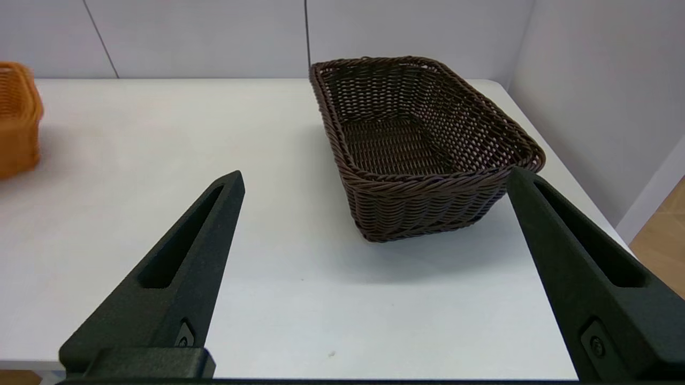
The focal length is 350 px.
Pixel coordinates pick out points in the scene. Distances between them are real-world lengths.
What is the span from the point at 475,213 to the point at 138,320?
1.035 ft

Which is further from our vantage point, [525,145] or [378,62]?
[378,62]

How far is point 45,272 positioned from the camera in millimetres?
322

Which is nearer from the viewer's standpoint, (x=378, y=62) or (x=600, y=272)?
(x=600, y=272)

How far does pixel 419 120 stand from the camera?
510 millimetres

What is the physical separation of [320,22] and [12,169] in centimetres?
50.0

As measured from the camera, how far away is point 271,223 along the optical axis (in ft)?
1.209

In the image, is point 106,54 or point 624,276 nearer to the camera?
point 624,276

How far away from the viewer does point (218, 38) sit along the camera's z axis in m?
0.633

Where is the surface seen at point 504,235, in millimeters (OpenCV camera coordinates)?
(163, 41, 347)

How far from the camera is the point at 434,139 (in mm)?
469

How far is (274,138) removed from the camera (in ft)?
1.674

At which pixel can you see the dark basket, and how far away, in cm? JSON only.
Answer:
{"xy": [423, 144], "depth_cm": 47.5}

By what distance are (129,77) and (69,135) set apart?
8.25 inches

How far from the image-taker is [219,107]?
604mm

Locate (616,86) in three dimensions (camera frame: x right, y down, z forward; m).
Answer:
(0.326, -0.128, 0.409)

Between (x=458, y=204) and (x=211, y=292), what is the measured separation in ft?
0.867

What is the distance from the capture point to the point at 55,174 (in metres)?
0.453
